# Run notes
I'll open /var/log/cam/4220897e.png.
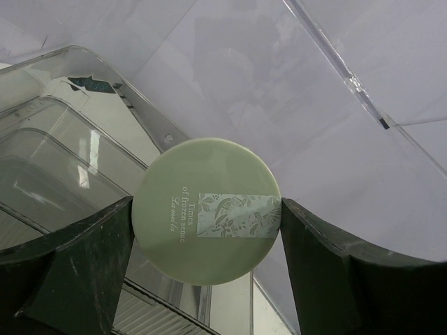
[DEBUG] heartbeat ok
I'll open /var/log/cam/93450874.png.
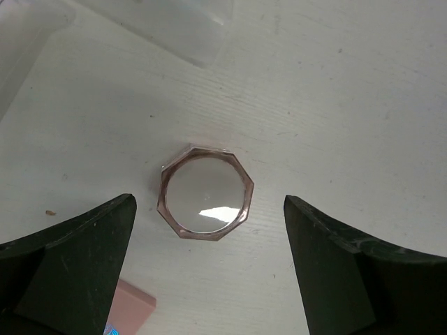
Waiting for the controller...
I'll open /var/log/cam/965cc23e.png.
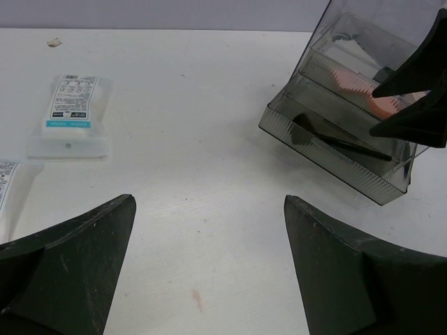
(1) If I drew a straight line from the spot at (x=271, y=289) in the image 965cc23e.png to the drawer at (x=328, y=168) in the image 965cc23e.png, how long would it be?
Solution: 207 millimetres
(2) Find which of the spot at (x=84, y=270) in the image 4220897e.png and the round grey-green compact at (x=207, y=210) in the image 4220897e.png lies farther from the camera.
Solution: the round grey-green compact at (x=207, y=210) in the image 4220897e.png
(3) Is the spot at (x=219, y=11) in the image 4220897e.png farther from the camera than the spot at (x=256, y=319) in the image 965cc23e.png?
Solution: yes
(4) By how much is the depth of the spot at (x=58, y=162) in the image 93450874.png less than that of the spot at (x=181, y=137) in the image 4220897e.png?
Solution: 421 millimetres
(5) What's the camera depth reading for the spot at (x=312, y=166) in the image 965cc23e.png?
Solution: 514 millimetres
